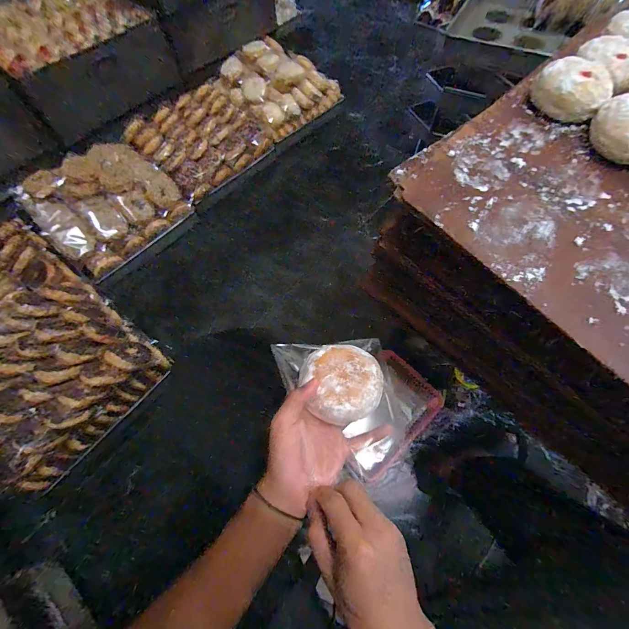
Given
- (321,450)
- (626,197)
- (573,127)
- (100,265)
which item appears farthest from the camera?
(100,265)

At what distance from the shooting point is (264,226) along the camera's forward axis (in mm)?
1269

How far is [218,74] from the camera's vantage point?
1.24 metres

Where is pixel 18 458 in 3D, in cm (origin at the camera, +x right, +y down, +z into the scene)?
(-62.8, 30.6, 68.0)

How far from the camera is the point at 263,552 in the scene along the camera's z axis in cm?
29.8

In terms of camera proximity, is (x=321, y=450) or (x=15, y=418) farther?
(x=15, y=418)

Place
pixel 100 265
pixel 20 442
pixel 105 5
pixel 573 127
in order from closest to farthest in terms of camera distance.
pixel 573 127 → pixel 20 442 → pixel 100 265 → pixel 105 5

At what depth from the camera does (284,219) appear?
4.239ft

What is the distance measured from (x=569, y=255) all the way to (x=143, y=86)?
4.846 feet

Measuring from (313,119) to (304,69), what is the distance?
0.577ft

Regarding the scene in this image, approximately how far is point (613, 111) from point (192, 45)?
133.2 centimetres

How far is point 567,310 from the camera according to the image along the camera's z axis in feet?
1.05

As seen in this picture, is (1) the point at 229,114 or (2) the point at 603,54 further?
(1) the point at 229,114

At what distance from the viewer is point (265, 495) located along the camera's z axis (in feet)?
0.98

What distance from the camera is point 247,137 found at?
1.16 m

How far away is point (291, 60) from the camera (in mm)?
1260

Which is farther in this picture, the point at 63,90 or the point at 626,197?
the point at 63,90

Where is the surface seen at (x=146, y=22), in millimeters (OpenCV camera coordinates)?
(-582, -1009, 1106)

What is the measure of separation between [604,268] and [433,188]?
0.645 ft

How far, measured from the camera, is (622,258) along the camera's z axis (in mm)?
340

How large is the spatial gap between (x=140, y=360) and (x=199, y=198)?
2.003 feet

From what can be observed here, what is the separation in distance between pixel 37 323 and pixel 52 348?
11.5cm

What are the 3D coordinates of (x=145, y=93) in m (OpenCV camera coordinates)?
(-0.634, -0.828, 1.201)
